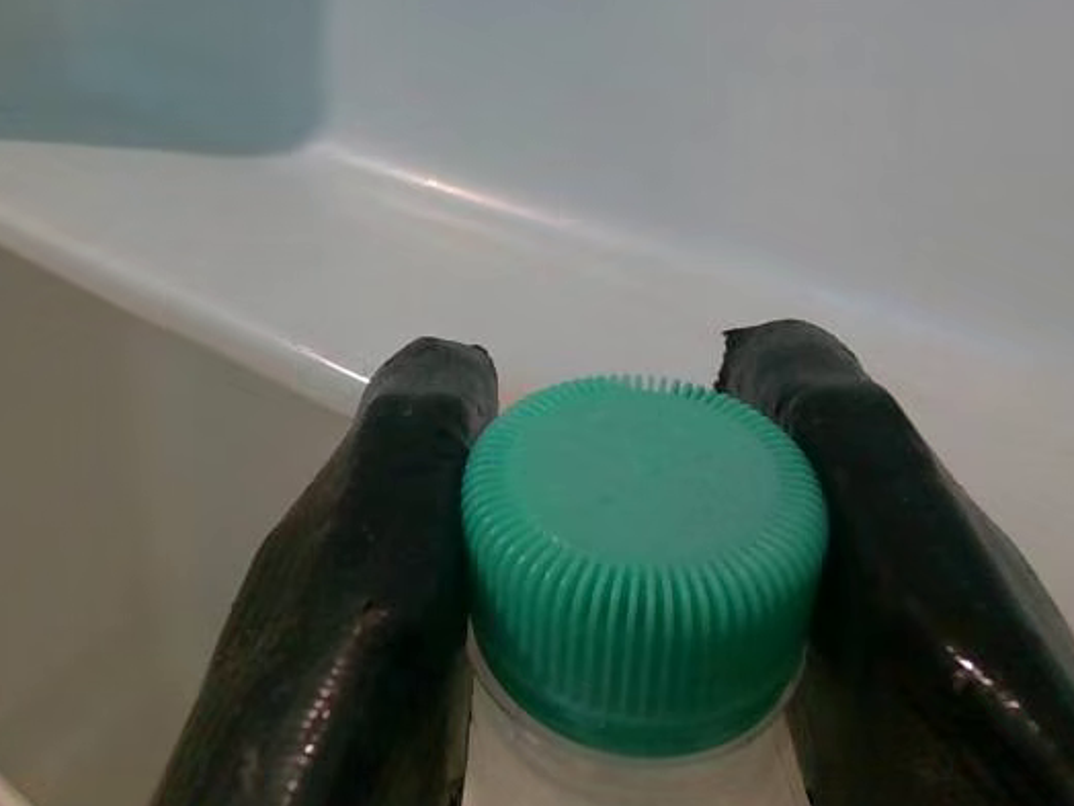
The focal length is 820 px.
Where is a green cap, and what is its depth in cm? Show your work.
Position in the image: (648, 528)
Opposite edges: (644, 380), (644, 753)
Apparent span = 753 − 380 = 373 px
Actual span ≈ 3.2 cm
Distance from the camera = focal length × actual span ÷ apparent span = 820 × 3.2 ÷ 373 = 7.0 cm
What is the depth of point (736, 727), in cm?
6.5
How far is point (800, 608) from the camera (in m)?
0.06
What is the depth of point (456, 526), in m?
0.07
